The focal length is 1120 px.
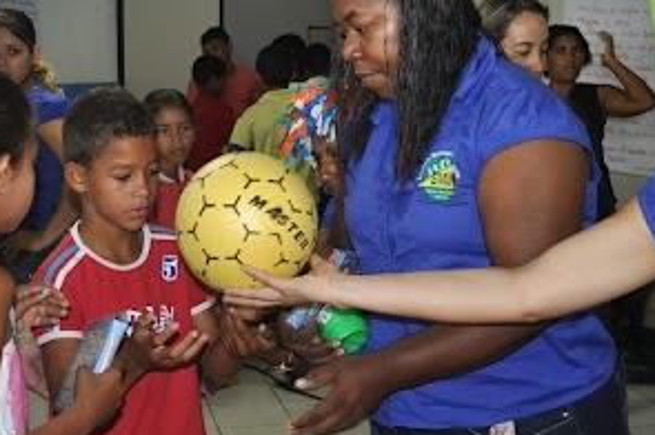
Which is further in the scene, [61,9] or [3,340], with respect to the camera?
[61,9]

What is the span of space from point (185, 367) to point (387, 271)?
20.8 inches

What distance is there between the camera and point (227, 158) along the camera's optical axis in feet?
6.75

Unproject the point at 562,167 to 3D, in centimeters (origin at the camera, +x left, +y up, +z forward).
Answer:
(-37, 8, 183)

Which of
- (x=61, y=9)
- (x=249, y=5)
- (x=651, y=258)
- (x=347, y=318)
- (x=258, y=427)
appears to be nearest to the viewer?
(x=651, y=258)

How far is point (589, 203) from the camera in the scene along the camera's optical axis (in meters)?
2.05

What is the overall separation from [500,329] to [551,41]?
167 inches

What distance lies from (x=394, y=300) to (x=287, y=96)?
424 cm

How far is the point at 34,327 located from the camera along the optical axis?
85.0 inches

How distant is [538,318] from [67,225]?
2342 mm

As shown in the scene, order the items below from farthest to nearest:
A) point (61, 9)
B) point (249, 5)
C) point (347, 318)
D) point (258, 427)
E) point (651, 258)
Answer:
point (249, 5) > point (61, 9) > point (258, 427) > point (347, 318) > point (651, 258)

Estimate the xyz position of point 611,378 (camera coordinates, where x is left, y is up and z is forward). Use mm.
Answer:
(-501, -286, 2034)

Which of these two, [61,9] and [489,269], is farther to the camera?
[61,9]

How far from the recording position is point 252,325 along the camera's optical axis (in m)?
2.12

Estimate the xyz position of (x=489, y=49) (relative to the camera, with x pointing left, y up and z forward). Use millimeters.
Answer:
(-276, 287, 1967)

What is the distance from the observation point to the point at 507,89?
189 centimetres

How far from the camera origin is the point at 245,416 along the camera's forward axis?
18.4 feet

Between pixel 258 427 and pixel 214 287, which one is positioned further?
pixel 258 427

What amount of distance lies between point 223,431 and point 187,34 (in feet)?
19.0

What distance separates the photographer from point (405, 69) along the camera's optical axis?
1.90 m

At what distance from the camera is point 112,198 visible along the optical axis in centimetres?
225

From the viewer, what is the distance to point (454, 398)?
1898mm

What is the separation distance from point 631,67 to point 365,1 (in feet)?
20.8
